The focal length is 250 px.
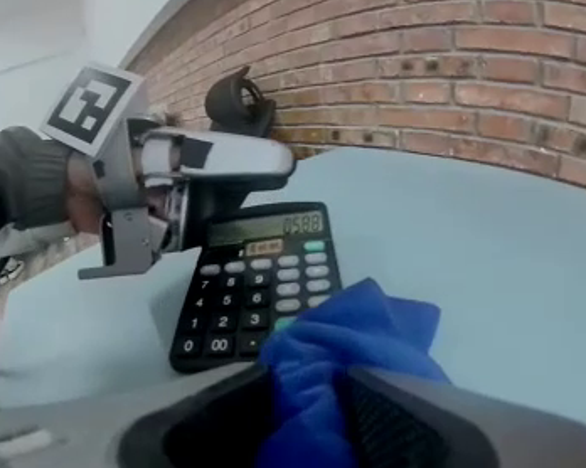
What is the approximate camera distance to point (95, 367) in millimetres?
165

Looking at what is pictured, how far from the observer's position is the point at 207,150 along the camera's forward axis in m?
0.17

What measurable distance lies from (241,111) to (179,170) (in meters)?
0.61

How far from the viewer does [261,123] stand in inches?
26.47

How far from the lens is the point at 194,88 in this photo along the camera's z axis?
116.7cm

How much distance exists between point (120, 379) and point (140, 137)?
17.4 cm

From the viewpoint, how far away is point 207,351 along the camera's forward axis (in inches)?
5.99

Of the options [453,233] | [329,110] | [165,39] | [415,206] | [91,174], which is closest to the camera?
[91,174]

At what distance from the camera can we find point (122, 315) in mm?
216

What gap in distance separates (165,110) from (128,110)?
5.044ft

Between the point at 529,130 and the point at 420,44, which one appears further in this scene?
the point at 420,44

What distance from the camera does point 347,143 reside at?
2.332ft

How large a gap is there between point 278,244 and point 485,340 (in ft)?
0.57

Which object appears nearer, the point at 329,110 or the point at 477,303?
the point at 477,303

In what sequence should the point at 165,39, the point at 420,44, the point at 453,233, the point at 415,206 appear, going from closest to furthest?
the point at 453,233 < the point at 415,206 < the point at 420,44 < the point at 165,39

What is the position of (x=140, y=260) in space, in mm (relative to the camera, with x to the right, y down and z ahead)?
(-109, 18, 169)

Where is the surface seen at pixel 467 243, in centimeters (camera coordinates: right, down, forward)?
(18.7, 0.9, 24.2)

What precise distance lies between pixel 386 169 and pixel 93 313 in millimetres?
521

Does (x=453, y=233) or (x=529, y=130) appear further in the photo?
(x=529, y=130)

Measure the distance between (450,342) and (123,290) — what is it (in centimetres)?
30.9

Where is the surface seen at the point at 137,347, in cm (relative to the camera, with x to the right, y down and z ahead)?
(-12.8, 9.1, 18.1)

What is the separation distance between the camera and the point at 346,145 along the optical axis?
0.71 metres

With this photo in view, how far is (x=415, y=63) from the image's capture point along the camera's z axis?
1.591 ft
